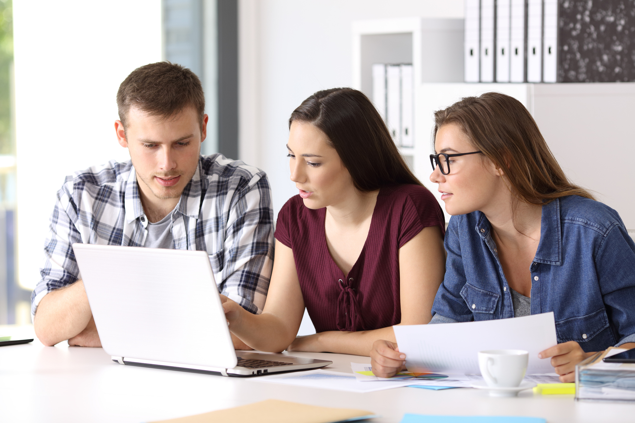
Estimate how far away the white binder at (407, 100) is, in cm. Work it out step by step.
Edges: (407, 64), (407, 147)
Real size ≈ 25.4 cm
Size in pixels = 147 - 64 = 83 px
Focal length ≈ 2000 px
Depth = focal length × real size / size in pixels = 2000 × 25.4 / 83 = 612.0 cm
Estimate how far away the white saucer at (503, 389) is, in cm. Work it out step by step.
Edges: (471, 385), (536, 385)
Real size ≈ 14.3 cm
Size in pixels = 536 - 471 = 65 px
Depth = focal length × real size / size in pixels = 2000 × 14.3 / 65 = 440.0 cm
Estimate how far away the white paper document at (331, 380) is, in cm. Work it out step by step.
Edges: (252, 379), (411, 384)
Real size ≈ 36.7 cm
Size in pixels = √((411 - 252)² + (384 - 379)²) = 159 px
Depth = focal length × real size / size in pixels = 2000 × 36.7 / 159 = 461.6 cm
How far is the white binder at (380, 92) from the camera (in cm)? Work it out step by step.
Edges: (382, 63), (383, 120)
Real size ≈ 17.4 cm
Size in pixels = √((383 - 382)² + (120 - 63)²) = 57 px
Depth = focal length × real size / size in pixels = 2000 × 17.4 / 57 = 610.5 cm
